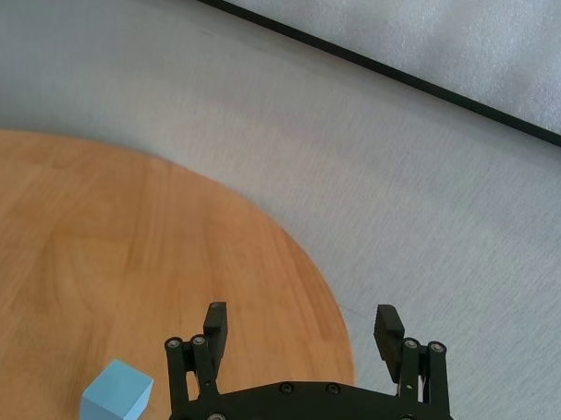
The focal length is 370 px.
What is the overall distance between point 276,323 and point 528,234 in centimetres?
37.1

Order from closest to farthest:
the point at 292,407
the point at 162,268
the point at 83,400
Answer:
the point at 292,407
the point at 83,400
the point at 162,268

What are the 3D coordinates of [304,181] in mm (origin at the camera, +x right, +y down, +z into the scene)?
(36, -43, 550)

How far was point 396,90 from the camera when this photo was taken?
46.9 centimetres

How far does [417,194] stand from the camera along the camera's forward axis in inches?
20.15

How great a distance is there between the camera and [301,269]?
1.497 ft

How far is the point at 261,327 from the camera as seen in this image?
0.35 meters

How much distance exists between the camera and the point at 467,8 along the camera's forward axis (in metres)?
0.40

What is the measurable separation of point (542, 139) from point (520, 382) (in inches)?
15.42

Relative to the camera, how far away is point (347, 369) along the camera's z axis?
34.0 cm

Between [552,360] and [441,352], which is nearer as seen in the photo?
[441,352]

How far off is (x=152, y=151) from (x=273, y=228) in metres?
0.25

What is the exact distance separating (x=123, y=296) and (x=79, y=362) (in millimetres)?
73

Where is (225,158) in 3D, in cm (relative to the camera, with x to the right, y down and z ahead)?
(-8.6, -8.0, 57.0)

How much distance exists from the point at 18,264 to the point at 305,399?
31.7cm

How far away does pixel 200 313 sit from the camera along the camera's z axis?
13.32 inches

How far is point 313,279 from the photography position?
1.463 feet

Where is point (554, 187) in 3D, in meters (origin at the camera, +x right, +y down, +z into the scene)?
(0.347, -0.028, 0.462)

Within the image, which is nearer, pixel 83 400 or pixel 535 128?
pixel 83 400

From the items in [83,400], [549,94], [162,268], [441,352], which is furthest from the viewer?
[549,94]

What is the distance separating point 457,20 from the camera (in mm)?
406

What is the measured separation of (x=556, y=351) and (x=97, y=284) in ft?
2.09

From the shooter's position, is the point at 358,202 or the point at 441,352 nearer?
the point at 441,352
